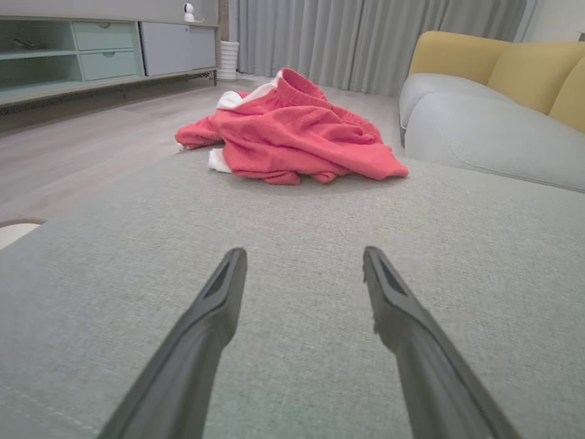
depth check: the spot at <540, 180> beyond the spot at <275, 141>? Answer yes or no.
Yes
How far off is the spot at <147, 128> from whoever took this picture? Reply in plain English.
Its depth is about 1649 mm.
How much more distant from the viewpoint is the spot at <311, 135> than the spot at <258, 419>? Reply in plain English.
That's about 188 mm.
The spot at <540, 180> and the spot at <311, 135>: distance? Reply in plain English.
Estimated: 532 mm.
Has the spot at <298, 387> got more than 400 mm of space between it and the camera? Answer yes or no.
No
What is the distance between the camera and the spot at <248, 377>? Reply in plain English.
I'd say 160 mm.
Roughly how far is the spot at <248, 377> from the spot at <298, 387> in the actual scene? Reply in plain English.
Around 28 mm.
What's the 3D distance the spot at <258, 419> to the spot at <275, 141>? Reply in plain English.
Looks like 243 mm.
